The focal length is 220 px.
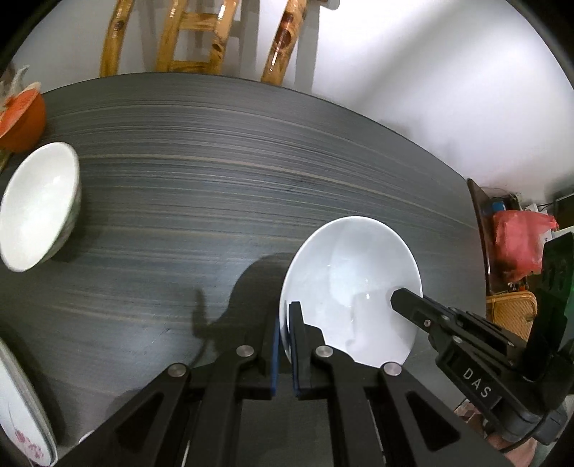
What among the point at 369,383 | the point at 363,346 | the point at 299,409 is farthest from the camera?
the point at 299,409

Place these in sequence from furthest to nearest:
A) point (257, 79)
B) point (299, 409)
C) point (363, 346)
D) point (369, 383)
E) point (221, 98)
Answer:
point (257, 79) → point (221, 98) → point (299, 409) → point (363, 346) → point (369, 383)

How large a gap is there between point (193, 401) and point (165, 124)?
0.249 meters

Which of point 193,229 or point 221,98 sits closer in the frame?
point 193,229

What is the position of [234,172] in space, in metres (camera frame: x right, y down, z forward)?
(-0.048, -0.074, 0.207)

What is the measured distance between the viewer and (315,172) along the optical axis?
0.795ft

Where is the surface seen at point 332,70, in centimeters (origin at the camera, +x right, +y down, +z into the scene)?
(11.3, -40.7, 37.7)

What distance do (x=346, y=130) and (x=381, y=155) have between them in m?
0.069

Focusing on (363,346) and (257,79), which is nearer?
(363,346)

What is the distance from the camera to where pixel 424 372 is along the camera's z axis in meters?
0.254

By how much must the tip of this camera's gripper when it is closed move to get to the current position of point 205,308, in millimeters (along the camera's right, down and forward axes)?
(-65, 16, 43)

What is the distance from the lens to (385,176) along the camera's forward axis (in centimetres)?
29.1

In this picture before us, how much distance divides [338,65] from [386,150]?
0.848 feet

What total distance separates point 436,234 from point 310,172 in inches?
10.21

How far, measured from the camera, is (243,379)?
0.065m

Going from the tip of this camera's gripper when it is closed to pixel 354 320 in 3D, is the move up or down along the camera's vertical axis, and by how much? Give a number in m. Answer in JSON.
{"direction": "down", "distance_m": 0.022}

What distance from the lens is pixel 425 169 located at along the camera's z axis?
352mm

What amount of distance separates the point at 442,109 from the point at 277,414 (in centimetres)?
74.6

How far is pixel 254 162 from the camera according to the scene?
21.7 centimetres

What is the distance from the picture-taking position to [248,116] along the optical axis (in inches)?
8.92

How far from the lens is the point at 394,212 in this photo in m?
0.281

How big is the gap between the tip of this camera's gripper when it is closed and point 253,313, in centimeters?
6.6

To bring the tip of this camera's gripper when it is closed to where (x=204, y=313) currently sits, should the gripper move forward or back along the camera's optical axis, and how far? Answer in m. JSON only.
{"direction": "forward", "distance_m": 0.041}

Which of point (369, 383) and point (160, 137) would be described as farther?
point (160, 137)

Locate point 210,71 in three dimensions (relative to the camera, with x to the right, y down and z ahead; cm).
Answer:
(-13.4, -32.4, 29.4)

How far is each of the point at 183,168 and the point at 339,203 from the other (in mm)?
175

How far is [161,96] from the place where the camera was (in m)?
0.191
